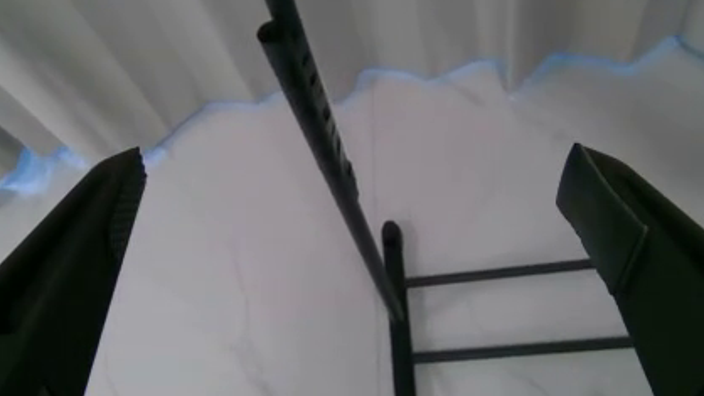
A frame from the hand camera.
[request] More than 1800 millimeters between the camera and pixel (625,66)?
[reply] No.
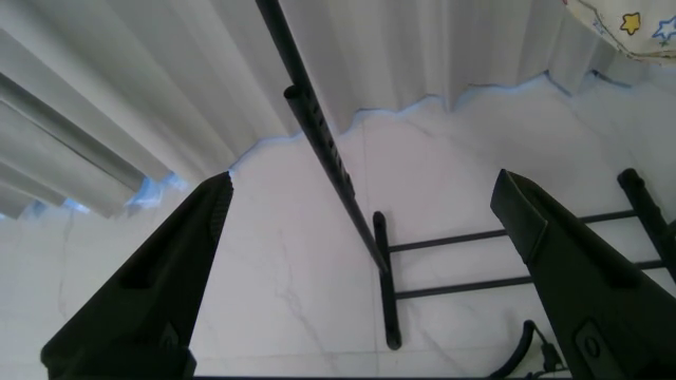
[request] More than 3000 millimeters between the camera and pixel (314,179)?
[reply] No.
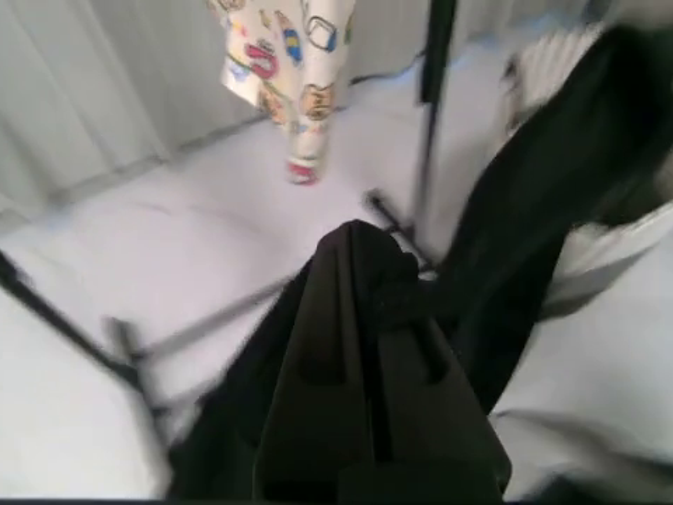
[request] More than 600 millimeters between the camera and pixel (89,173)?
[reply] Yes.
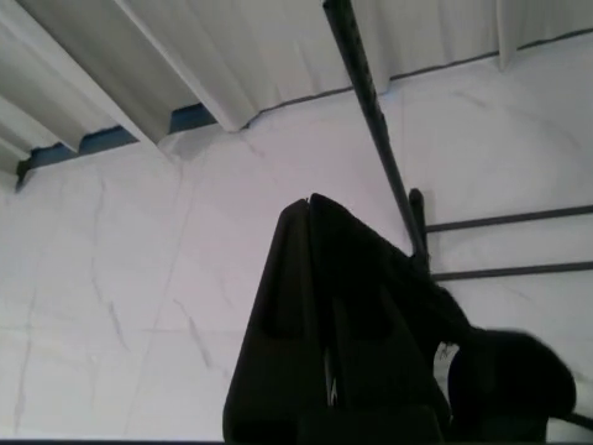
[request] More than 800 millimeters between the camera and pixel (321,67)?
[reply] Yes.
